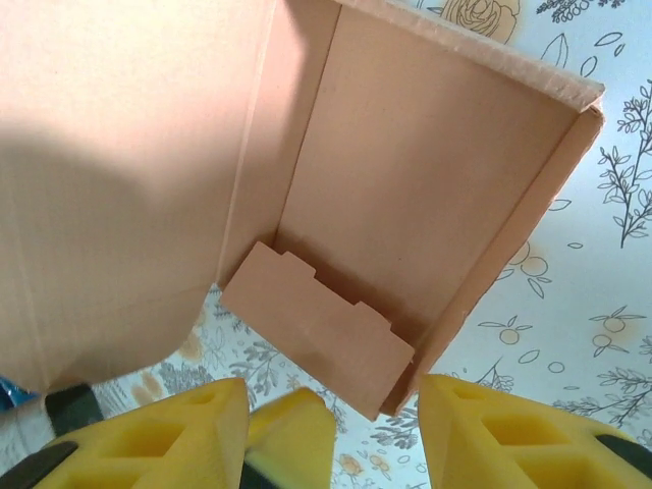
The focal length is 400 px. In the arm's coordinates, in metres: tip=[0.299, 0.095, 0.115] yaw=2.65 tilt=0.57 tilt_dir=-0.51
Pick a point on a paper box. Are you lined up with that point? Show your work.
Paper box: at (370, 140)
Spot straight below the gripper: (460, 239)
Offset right in the image ≈ -0.043 m
Offset up in the image ≈ 0.040 m
Image right, in the arm's axes = (cos(yaw), sin(yaw)) = (cos(2.65), sin(2.65)) = (-0.882, 0.472)
Image up, in the arm's axes = (-sin(yaw), cos(yaw)) = (-0.472, -0.882)
Move = offset right * image right + offset up * image up = -0.043 * (-0.882, 0.472) + 0.040 * (-0.472, -0.882) = (0.019, -0.056) m
New position = tip + move = (0.299, 0.095) + (0.019, -0.056) = (0.318, 0.039) m
Distance to move = sqrt(0.019^2 + (-0.056)^2) = 0.059 m
Lined up (within 0.02 m)? 0.059 >= 0.02, so no
